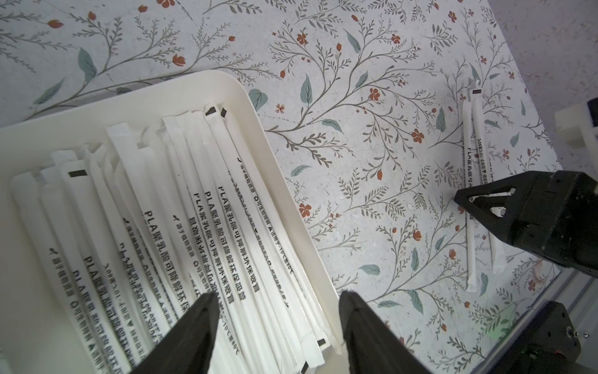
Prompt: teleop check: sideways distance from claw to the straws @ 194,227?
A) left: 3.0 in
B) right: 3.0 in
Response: A

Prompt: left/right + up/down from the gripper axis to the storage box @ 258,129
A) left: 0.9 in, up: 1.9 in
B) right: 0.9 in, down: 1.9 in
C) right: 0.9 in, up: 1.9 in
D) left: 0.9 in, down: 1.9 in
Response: A

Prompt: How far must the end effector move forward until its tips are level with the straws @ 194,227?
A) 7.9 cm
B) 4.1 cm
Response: A

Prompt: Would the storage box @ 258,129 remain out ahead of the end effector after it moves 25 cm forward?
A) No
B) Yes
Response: A

